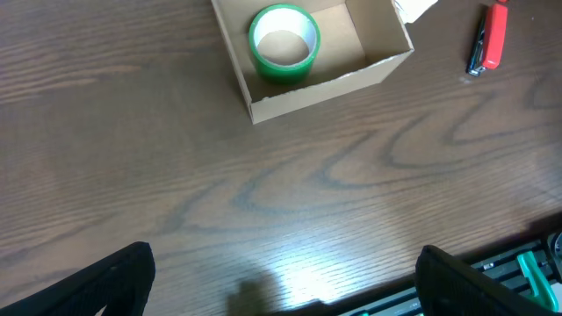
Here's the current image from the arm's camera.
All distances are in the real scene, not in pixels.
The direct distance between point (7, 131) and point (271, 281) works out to 40 centimetres.
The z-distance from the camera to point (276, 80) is 38 centimetres.
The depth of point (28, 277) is 35 centimetres.
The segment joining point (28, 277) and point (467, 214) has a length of 58 centimetres.
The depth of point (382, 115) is 40 centimetres.
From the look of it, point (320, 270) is 37 centimetres from the camera.
